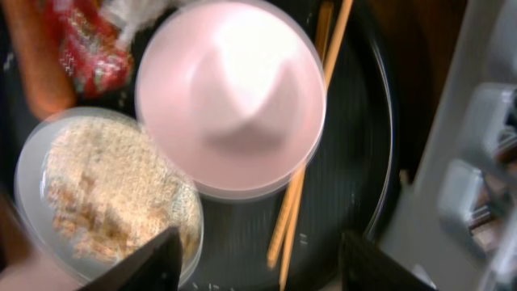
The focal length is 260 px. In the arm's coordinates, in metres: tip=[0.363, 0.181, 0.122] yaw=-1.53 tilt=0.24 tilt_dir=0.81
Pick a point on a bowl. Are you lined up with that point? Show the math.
Bowl: at (230, 96)
Going straight down, the gripper lands at: (278, 162)
Offset right in the image ~ -0.043 m
Offset up in the image ~ 0.042 m
Image right, in the arm's axes = (cos(yaw), sin(yaw)) = (cos(-1.53), sin(-1.53)) = (0.041, -0.999)
Image up, in the arm's axes = (-sin(yaw), cos(yaw)) = (0.999, 0.041)
Move = offset right * image right + offset up * image up = -0.043 * (0.041, -0.999) + 0.042 * (0.999, 0.041) = (0.040, 0.045) m
Goal = tip + move = (0.363, 0.181) + (0.040, 0.045) = (0.403, 0.226) m
Length of the move = sqrt(0.040**2 + 0.045**2) = 0.060 m
Lined up (within 0.02 m)? 0.060 >= 0.02, so no
